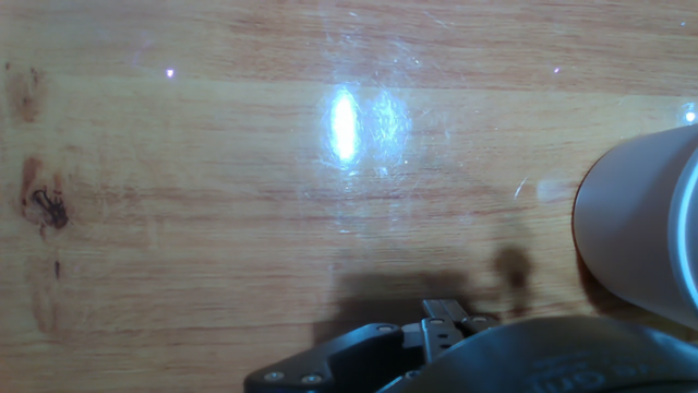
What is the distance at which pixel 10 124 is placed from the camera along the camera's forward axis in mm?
373

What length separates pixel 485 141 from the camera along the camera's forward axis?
0.37m

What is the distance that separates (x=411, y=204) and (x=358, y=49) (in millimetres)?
124

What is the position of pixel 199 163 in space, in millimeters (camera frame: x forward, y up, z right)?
(374, 27, -119)

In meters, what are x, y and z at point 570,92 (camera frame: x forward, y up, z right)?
(0.373, 0.080, 0.162)

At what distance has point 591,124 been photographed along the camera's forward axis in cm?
37.4

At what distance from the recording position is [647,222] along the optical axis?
0.913ft

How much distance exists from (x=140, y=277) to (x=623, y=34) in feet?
1.34

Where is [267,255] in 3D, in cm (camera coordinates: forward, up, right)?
(37.5, -4.4, -6.7)

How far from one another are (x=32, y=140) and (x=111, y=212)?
3.19 inches

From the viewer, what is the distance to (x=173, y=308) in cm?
37.5

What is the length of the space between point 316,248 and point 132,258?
0.14 meters

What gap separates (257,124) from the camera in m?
0.37

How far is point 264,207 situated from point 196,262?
0.216 feet

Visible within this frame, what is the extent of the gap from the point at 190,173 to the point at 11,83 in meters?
0.15

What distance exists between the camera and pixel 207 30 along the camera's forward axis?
0.37m

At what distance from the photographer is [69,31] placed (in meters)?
0.37

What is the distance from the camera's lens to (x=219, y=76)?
374 millimetres
